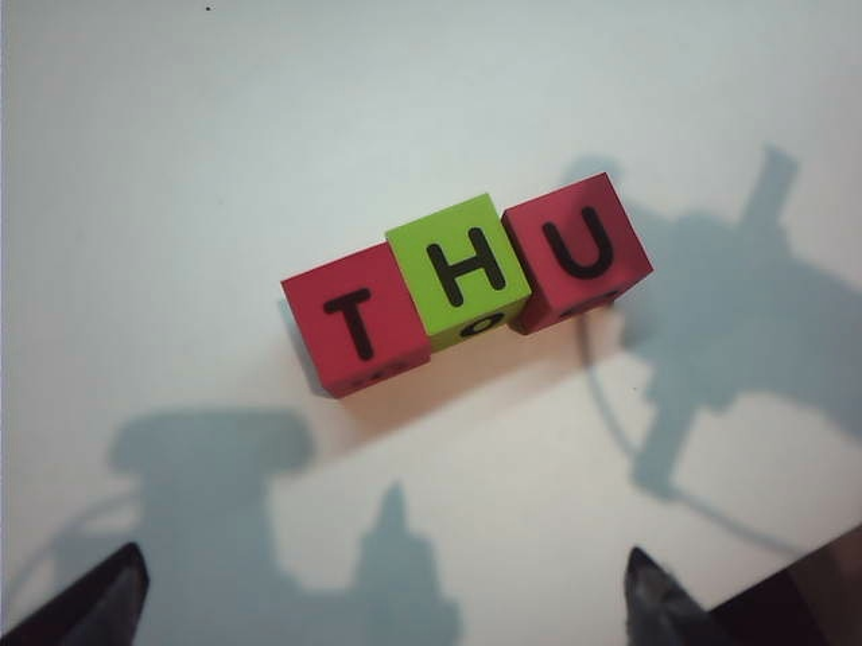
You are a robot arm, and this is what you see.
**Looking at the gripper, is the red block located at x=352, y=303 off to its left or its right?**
left

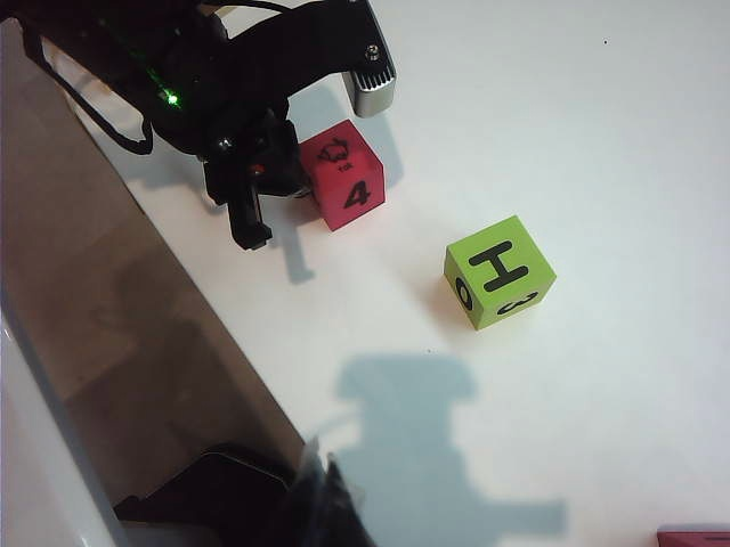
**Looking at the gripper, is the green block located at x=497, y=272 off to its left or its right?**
right

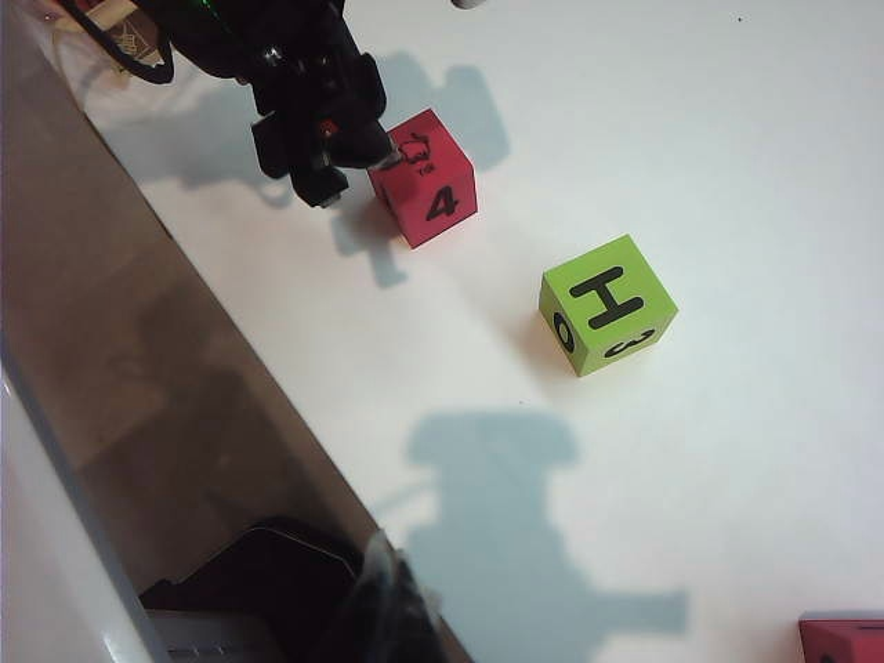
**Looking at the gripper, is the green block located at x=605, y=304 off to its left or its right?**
right

